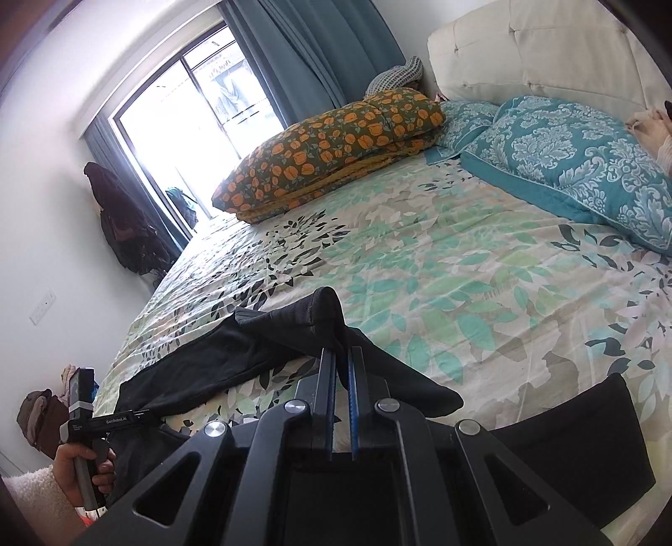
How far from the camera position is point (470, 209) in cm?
47.1

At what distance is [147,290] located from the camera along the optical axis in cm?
228.8

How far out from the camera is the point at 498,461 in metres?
0.048

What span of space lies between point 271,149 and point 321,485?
3.316 ft

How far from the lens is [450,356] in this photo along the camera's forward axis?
0.865 feet

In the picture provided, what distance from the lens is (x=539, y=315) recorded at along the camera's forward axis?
0.233 m

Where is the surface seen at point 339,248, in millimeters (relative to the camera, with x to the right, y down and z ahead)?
(0, -92, 593)

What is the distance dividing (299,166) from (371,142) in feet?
0.909

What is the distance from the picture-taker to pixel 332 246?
609 millimetres

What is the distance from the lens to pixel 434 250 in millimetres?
426

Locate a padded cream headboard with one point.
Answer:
(546, 55)

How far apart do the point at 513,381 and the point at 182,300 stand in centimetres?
93.8

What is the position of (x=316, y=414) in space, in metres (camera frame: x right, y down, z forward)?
(-0.008, 0.041, 0.077)

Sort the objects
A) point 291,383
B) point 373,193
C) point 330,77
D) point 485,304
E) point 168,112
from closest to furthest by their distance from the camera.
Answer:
point 485,304 → point 291,383 → point 373,193 → point 330,77 → point 168,112

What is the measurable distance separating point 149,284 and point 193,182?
58.34 inches

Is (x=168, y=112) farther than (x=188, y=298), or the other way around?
(x=168, y=112)

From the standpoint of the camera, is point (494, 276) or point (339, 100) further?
point (339, 100)

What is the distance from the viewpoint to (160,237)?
2253 millimetres
